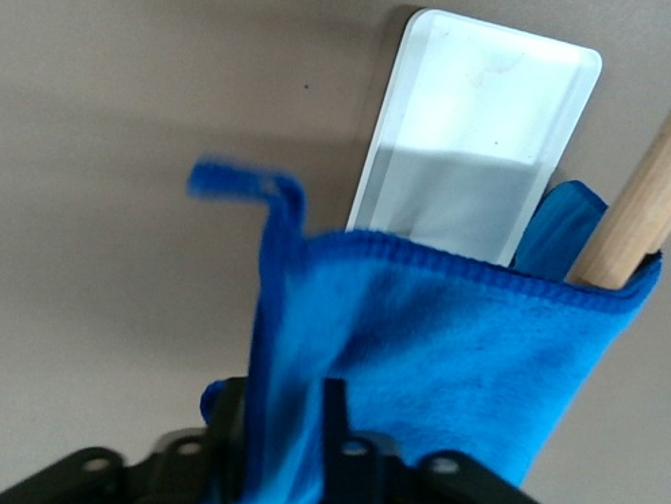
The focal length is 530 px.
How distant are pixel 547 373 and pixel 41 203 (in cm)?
23.1

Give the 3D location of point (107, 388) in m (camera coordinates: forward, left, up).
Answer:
(0.315, 0.138, -0.082)

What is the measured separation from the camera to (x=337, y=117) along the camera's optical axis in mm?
259

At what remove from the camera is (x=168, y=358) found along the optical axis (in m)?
0.314

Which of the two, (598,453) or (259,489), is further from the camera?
(598,453)

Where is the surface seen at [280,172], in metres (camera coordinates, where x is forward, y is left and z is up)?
(0.266, 0.028, 0.040)

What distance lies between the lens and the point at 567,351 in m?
0.164

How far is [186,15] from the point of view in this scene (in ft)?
0.717

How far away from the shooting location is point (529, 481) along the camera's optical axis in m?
0.480

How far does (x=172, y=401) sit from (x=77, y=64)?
8.28 inches

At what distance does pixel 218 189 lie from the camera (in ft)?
0.841

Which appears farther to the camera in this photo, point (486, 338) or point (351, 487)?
point (486, 338)

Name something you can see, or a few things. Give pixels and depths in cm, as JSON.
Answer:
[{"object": "tray", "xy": [478, 133], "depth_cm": 27.7}, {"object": "towel", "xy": [449, 336], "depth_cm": 16.0}]

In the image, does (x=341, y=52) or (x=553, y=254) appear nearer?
(x=341, y=52)

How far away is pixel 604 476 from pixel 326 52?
0.477 metres

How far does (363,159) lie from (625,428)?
371 millimetres

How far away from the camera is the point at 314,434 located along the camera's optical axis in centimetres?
15.7

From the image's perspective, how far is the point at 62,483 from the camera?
10.4 cm
